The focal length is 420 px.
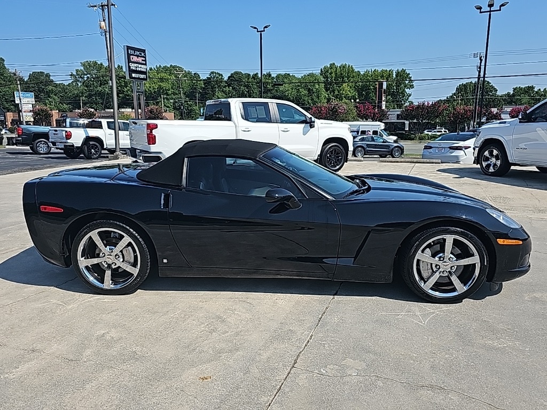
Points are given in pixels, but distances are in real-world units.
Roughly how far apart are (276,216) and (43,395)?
1.96m

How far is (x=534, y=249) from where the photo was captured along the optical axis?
193 inches

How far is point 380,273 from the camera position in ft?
11.4

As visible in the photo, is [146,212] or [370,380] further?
[146,212]

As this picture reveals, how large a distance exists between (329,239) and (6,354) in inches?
94.9

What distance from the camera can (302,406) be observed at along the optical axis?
7.38ft

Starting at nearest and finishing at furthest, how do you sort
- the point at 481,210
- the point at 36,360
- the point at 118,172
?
the point at 36,360 → the point at 481,210 → the point at 118,172

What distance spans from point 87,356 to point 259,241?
4.89 feet

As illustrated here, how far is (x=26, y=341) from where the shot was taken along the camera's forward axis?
2947 mm

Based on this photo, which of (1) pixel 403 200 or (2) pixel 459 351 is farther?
(1) pixel 403 200

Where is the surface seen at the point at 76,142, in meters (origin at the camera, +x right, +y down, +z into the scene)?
(-8.38, -2.67, 18.05)

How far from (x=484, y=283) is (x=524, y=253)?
590 mm

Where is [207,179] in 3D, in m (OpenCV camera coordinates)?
(-0.57, -0.22, 3.68)

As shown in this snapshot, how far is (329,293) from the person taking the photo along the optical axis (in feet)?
12.1

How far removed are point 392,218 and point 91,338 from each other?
7.93ft

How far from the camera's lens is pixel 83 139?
18281mm

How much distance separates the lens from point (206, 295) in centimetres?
367

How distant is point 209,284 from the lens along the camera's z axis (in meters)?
3.91

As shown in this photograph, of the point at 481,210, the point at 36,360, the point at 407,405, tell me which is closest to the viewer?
the point at 407,405

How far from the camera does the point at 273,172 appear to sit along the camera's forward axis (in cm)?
365

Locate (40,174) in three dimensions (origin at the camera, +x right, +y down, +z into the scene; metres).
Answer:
(-6.87, -0.91, 12.51)

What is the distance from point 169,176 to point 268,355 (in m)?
1.80

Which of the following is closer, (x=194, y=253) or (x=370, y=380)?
(x=370, y=380)
